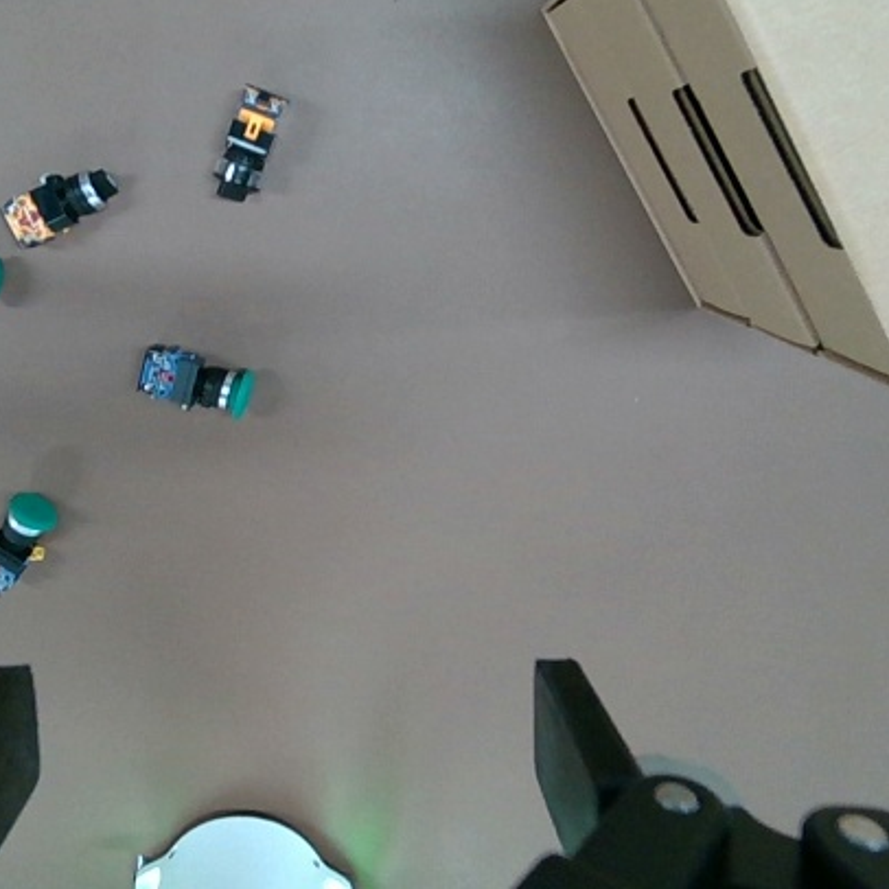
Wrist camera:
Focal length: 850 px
- left or right for the cardboard box near x=802, y=51
= right
- How far must the end effector move forward until its tips are level with the cardboard box near x=802, y=51 (centimetres)?
= 19.7
- Is the cardboard box near x=802, y=51 higher or lower than the gripper's aim point in the wrist camera, and by what distance (centimetres)? Use signs: + is down.
= -16.7
